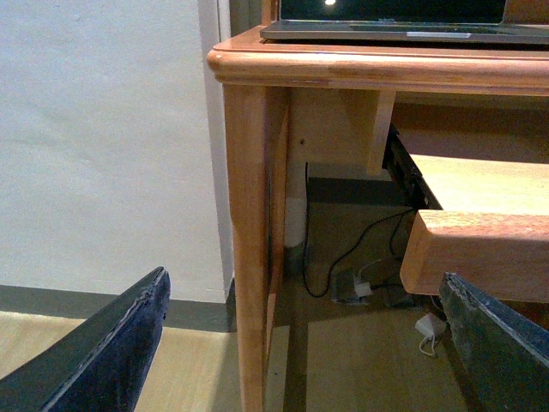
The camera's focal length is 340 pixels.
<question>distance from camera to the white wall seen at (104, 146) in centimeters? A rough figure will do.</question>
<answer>65</answer>
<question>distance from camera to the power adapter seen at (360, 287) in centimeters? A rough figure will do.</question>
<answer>106</answer>
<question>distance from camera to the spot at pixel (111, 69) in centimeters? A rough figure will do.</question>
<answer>57</answer>
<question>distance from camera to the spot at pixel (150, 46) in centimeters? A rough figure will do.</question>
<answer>55</answer>
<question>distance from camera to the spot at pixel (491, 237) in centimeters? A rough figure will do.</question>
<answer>18</answer>
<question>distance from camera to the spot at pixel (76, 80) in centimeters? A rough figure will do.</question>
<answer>59</answer>
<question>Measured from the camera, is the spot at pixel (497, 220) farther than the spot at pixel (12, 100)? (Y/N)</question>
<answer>N.</answer>
